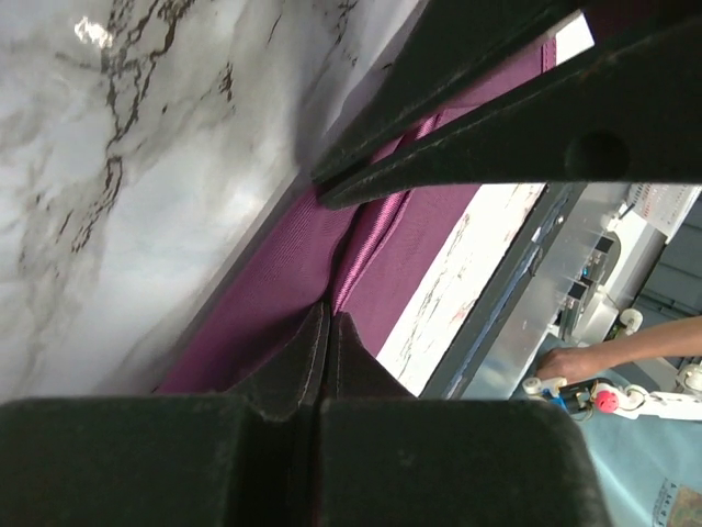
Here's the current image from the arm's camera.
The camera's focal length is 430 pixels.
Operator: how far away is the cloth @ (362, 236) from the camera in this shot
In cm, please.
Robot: 15.1 cm
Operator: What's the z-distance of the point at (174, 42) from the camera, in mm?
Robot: 84 mm
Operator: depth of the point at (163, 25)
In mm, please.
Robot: 82 mm
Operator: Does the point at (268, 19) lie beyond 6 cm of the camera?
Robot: yep
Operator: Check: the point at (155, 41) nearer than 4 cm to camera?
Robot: nope
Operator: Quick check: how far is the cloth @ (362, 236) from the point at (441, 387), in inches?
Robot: 10.5 in
